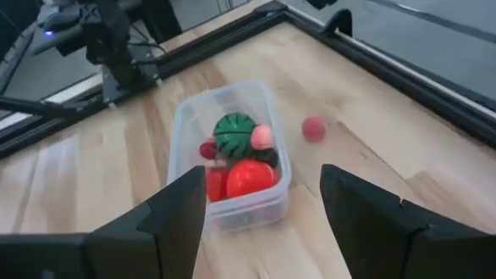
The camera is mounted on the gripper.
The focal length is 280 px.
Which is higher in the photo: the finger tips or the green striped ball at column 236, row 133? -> the green striped ball at column 236, row 133
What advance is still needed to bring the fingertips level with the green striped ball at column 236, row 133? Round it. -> 8 in
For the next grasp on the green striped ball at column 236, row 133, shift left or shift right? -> left
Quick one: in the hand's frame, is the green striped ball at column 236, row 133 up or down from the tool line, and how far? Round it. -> 3 in down
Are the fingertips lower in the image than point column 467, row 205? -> no
